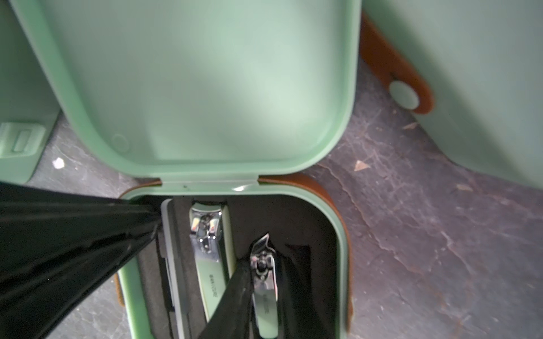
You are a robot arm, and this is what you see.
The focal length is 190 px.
[request] The open case at (205, 88) — how far ahead of the fingertips along the approach axis?
[reply] 0.011 meters
[request] How much should the claw move across and up or down to aim at the open case at (205, 88)?
[reply] 0.023 meters left / 0.080 meters up
[request] Exercise: find the lateral displacement from the fingertips to the big clipper at (210, 258).
[reply] 0.027 meters left
[request] Please tell me the depth of the smaller silver clipper at (265, 282) as seen from the camera.
[reply] 0.089 meters
[request] Seen from my wrist camera, is the big clipper at (210, 258) above or below my line, and how far?
[reply] 0.012 meters up
